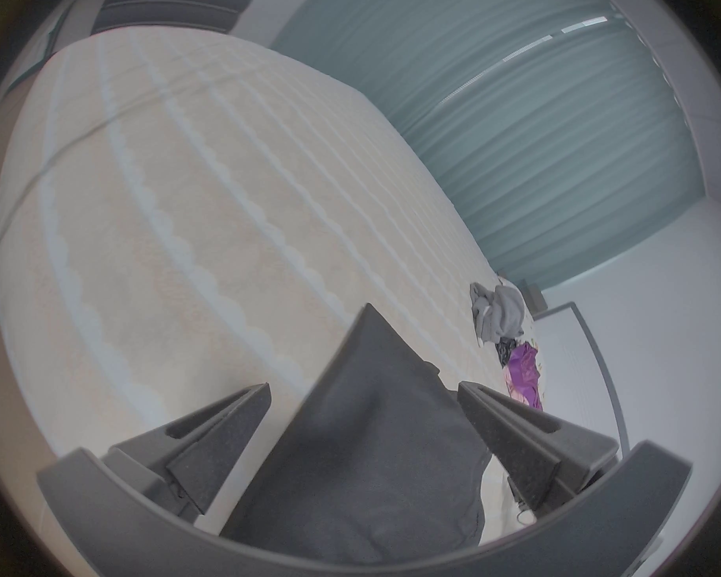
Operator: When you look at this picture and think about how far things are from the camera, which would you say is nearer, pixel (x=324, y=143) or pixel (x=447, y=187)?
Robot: Pixel (x=324, y=143)
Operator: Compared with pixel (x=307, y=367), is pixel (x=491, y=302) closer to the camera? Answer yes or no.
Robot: No
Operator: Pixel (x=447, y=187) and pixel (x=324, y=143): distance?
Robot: Approximately 131.5 centimeters
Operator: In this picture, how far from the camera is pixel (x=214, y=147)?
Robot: Approximately 15.9 centimeters
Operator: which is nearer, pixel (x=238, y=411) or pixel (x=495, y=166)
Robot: Pixel (x=238, y=411)
